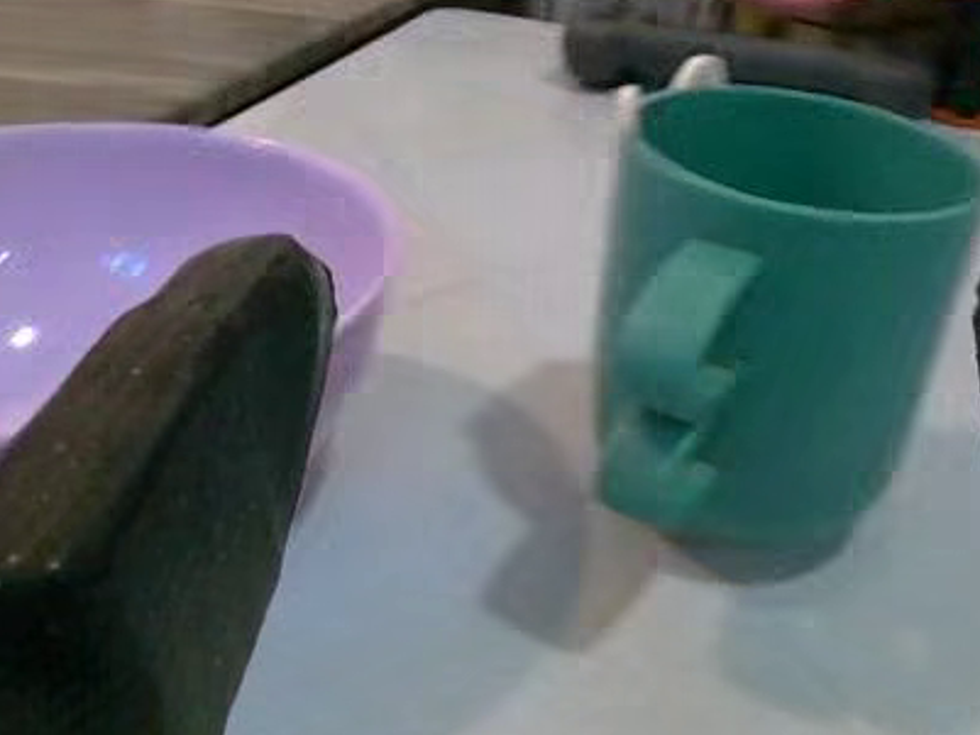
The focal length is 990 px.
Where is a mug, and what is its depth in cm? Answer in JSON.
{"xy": [793, 228], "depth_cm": 17.9}
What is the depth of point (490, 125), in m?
0.478
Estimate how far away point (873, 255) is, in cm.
18.1
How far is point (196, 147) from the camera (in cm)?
26.4
